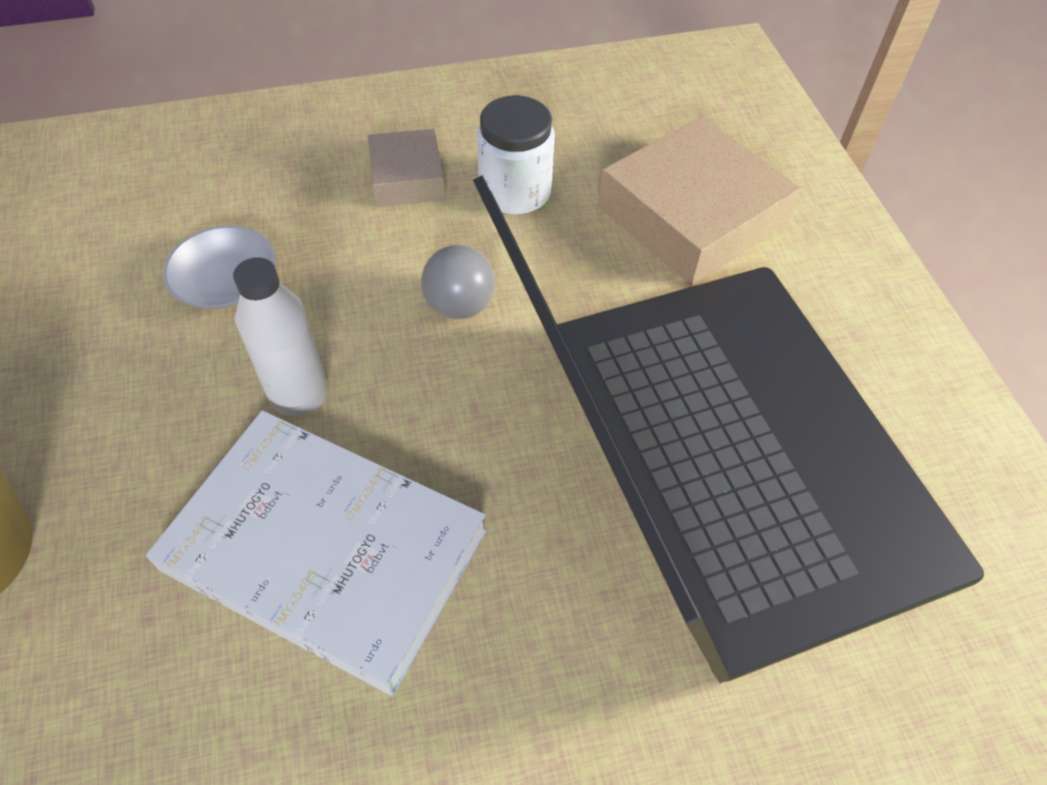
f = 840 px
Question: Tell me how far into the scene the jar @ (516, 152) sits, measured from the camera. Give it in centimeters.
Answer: approximately 77.8 cm

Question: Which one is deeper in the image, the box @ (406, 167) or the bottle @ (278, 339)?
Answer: the box

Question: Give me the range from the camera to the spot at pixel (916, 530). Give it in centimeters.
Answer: approximately 64.7 cm

